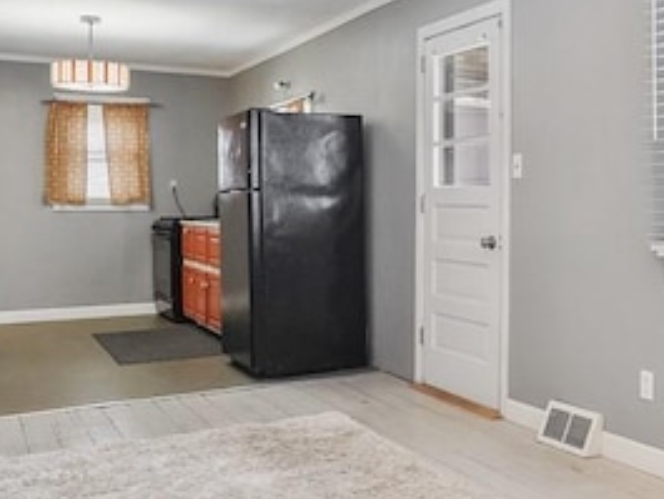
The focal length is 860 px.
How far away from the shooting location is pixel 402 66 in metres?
5.32

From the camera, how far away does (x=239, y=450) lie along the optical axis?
152 inches

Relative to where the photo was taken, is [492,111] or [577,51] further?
[492,111]

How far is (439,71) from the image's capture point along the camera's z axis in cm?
492

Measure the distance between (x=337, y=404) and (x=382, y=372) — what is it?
885 mm

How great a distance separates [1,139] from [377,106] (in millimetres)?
4212

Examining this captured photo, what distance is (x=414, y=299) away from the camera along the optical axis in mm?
5139

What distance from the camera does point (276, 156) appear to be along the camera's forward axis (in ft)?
17.9

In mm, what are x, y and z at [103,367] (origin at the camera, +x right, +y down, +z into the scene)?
(-1438, 757, 6027)

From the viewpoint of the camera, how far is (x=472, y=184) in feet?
15.1

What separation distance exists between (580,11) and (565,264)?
114 cm

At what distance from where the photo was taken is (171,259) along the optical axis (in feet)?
26.4

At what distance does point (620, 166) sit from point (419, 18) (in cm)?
207

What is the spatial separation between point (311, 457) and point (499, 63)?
210cm

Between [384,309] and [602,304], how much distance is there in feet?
7.04

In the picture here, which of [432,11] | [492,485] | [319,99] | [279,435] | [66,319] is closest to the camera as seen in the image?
[492,485]

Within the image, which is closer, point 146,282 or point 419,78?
point 419,78

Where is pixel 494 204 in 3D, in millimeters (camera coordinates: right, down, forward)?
(842, -232, 4331)

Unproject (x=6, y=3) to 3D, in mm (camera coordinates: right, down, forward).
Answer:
(-2126, -1656, 6159)

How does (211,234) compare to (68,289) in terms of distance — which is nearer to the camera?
(211,234)

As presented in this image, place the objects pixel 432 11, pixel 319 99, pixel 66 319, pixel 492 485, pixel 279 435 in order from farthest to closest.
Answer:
pixel 66 319 > pixel 319 99 > pixel 432 11 > pixel 279 435 > pixel 492 485

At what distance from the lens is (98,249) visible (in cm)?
864

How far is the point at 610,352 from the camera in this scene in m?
3.53
